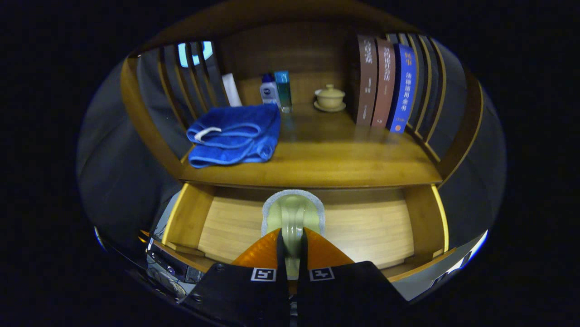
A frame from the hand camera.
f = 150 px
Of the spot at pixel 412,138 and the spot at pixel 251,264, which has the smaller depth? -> the spot at pixel 251,264
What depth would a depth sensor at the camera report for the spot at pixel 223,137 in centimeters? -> 25.1 centimeters
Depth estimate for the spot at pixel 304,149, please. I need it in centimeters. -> 27.2 centimeters
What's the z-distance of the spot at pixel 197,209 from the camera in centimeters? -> 28.1 centimeters
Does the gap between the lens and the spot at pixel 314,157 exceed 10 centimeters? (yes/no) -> yes
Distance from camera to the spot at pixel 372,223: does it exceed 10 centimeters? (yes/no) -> yes
